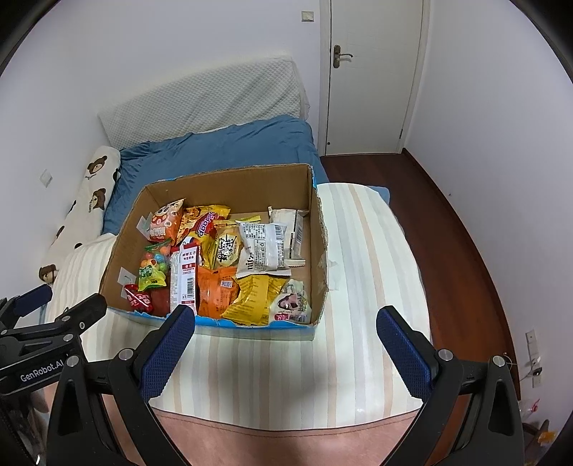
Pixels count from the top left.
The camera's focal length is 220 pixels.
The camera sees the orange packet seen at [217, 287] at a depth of 12.3 inches.
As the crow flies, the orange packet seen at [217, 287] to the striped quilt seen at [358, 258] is 9.0 inches.
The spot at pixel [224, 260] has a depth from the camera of 13.7 inches.
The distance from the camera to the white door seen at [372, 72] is 47.4 inches.
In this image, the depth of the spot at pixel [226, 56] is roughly 40.3 inches.
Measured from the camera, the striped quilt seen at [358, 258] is 13.9 inches away.
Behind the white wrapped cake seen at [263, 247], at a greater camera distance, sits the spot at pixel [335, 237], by 2.2 inches.
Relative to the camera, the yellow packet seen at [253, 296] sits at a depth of 11.5 inches.
